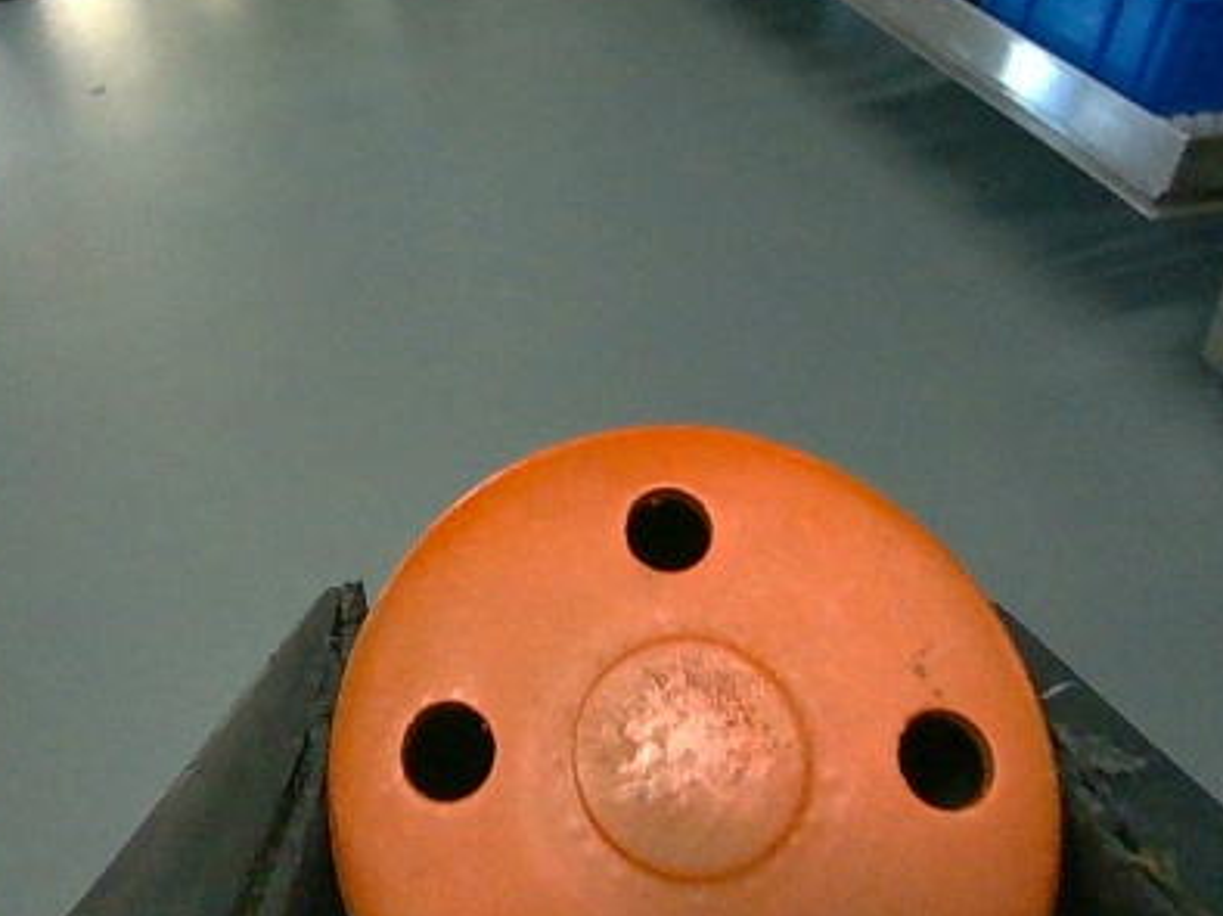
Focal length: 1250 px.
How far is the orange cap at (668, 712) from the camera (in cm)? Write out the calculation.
Physical size ≈ 4.1 cm
Opposite edges: (336, 712), (1038, 712)
Size in pixels = 1038 − 336 = 702 px
Depth = focal length × physical size ÷ size in pixels = 1250 × 4.1 ÷ 702 = 7.3 cm
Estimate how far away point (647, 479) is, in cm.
7.8
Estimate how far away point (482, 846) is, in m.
0.068
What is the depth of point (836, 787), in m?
0.068
